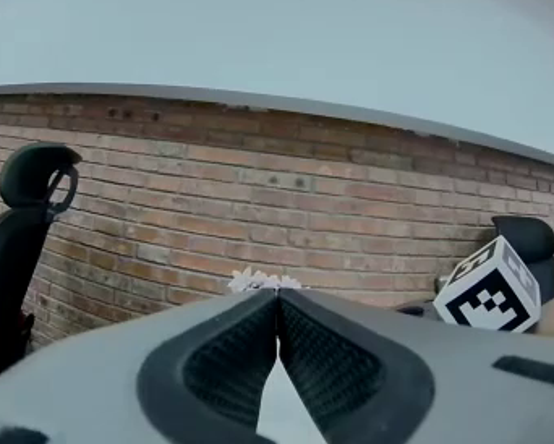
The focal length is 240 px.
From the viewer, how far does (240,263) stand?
777 millimetres

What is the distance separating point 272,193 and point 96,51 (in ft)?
2.75

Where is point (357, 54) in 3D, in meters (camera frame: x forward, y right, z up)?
(0.648, 0.268, 0.533)

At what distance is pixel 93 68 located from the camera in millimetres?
618

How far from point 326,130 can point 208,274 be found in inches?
24.48

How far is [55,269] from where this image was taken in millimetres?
748

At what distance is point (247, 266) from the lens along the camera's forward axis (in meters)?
0.78

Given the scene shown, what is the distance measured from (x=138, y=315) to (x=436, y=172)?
45.93 inches

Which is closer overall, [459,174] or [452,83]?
[452,83]

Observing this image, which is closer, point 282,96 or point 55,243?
point 282,96

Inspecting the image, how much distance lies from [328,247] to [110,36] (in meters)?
1.08

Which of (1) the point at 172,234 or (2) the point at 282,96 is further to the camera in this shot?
(1) the point at 172,234

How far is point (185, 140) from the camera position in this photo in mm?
772

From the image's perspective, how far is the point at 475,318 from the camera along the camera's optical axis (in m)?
0.16

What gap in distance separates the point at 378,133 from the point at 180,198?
725 mm

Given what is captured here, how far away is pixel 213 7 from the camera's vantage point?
62.8 cm

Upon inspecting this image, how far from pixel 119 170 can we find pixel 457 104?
1219mm

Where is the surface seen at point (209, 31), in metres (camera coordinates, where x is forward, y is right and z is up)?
(0.630, -0.225, 0.619)

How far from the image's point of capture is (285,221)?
78.3 cm

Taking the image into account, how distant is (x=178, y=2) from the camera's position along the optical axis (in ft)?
2.04

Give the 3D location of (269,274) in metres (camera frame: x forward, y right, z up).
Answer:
(0.779, -0.023, -0.167)
